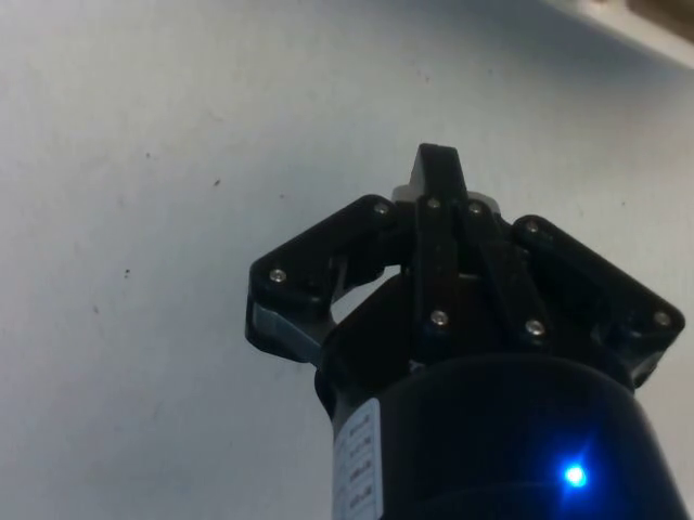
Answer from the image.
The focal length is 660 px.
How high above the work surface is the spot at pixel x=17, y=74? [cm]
Its height is 0.0 centimeters.
